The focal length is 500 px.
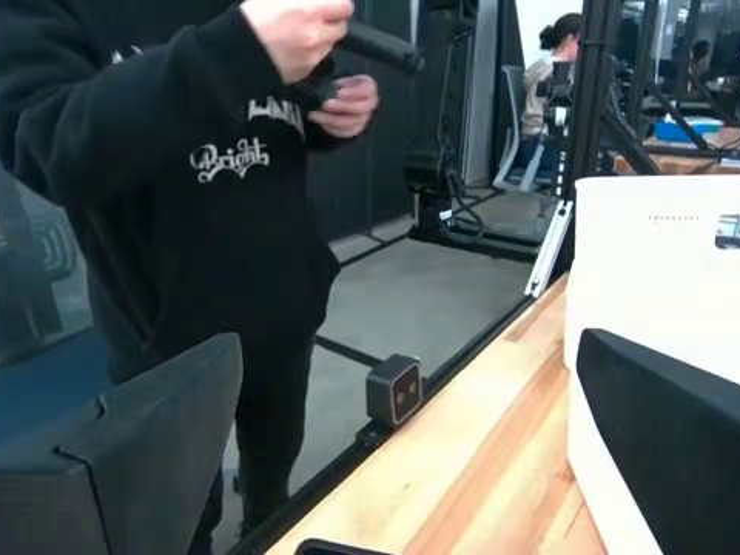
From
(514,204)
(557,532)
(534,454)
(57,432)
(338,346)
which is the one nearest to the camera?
(57,432)

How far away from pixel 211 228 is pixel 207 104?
0.537ft

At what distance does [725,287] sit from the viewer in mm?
340

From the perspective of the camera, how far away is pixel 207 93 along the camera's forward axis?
0.426 m

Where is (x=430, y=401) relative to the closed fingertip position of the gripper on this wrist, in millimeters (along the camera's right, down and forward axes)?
(46, 98, 364)

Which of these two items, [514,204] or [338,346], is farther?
[514,204]

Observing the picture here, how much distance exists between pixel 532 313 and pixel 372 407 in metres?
0.289

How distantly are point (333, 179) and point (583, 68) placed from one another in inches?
92.36

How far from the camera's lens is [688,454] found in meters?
0.080

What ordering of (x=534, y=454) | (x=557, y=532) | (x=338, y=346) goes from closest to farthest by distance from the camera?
(x=557, y=532) → (x=534, y=454) → (x=338, y=346)

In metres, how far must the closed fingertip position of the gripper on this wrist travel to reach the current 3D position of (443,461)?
0.322

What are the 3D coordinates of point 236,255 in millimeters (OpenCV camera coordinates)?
(-155, -26, 589)

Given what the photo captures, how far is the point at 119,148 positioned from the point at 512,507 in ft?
1.400

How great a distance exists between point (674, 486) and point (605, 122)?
2.198 ft

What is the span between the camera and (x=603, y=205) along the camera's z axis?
1.069 ft

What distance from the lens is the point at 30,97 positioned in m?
0.443

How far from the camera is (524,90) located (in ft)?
8.335

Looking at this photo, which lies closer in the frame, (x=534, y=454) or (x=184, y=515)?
(x=184, y=515)

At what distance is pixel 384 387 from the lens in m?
0.417

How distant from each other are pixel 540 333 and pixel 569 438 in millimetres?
196

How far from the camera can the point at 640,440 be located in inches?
3.62

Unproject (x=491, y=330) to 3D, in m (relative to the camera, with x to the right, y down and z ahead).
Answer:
(0.143, 0.063, 0.595)

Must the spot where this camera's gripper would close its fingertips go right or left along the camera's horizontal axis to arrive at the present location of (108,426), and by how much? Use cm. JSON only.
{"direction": "left", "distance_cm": 4.6}

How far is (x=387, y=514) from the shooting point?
35.7 centimetres

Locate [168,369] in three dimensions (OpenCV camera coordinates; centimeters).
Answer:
(-3.5, 1.6, 8.8)

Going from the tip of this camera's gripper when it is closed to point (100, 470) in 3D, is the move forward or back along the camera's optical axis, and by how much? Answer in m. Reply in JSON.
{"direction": "back", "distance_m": 0.048}

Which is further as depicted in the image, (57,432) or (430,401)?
(430,401)
